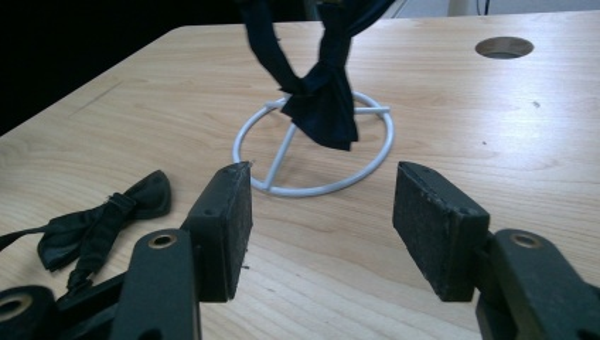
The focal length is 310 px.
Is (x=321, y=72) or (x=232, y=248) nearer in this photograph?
(x=232, y=248)

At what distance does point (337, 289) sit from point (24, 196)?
31.1 centimetres

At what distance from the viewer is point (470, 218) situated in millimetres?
69

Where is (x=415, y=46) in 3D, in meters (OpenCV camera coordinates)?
(0.129, -0.138, 0.342)

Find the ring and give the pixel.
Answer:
(364, 176)

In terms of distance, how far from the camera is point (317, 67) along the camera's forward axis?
6.59 inches

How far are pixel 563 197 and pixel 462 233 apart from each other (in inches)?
6.19

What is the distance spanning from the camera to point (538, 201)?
0.583 feet

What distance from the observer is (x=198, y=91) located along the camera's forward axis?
1.219 ft

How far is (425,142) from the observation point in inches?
9.11

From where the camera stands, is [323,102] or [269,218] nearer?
[323,102]

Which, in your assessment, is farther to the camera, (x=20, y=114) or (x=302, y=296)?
(x=20, y=114)

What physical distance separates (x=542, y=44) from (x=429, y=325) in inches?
11.76

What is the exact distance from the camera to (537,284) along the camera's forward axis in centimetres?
5.4

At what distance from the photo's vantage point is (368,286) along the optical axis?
0.16 meters

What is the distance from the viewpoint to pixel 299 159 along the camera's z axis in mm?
248

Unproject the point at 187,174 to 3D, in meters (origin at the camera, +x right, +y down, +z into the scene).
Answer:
(-0.096, 0.005, 0.263)

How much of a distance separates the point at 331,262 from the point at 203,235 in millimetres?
121
